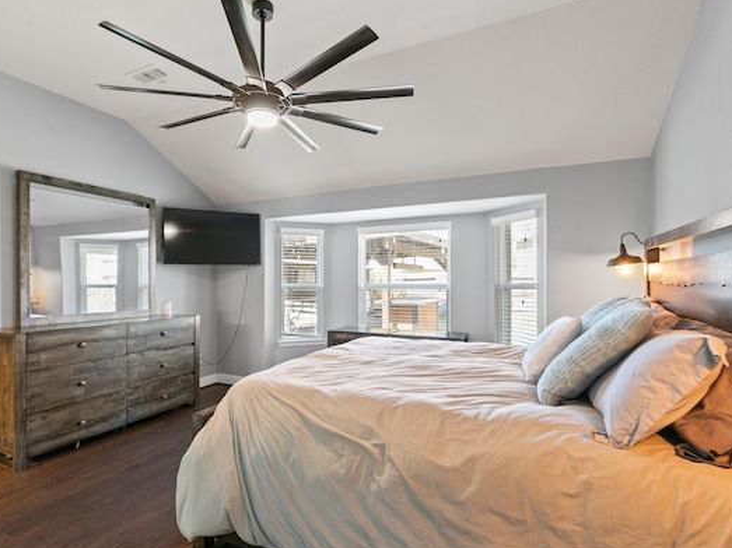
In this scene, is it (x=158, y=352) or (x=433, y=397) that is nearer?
(x=433, y=397)

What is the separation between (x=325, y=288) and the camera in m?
5.43

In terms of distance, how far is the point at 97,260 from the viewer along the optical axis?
3.65 m

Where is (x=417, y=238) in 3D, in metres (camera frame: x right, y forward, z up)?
(0.63, 5.09, 0.44)

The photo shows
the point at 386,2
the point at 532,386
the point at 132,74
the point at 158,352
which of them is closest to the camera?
the point at 532,386

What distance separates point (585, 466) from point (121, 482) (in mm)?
2729

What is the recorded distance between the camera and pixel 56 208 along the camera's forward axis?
3334 mm

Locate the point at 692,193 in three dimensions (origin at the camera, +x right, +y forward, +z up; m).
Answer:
(1.84, 2.42, 0.45)

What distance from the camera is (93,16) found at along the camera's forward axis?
2.36 metres

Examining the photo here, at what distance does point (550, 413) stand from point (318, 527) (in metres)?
0.98

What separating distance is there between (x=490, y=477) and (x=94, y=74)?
12.5ft

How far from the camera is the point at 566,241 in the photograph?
3682mm

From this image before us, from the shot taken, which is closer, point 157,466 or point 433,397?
point 433,397

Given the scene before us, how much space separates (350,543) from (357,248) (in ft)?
13.4

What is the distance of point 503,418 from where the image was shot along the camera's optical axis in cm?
145

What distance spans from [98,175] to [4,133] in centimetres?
78

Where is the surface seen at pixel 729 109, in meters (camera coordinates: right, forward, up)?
(1.59, 1.89, 0.72)

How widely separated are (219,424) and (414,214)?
140 inches

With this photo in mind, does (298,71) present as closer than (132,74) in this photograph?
Yes

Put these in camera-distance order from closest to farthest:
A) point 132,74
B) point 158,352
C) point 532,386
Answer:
point 532,386
point 132,74
point 158,352

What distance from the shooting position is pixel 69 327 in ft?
9.91

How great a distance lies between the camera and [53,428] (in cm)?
281

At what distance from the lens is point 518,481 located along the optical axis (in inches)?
50.0
